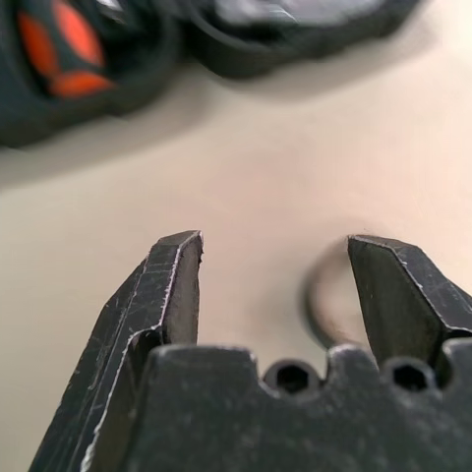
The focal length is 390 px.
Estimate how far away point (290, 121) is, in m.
0.194
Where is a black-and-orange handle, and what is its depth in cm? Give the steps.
Position in the image: (62, 44)
Edges: (28, 56), (95, 33)
Size in pixels = √((95 − 28)² + (56 − 33)²) = 71 px
True size ≈ 3.0 cm
Depth = focal length × true size ÷ size in pixels = 390 × 3.0 ÷ 71 = 16.5 cm
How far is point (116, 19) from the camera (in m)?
0.183
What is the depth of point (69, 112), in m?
0.157
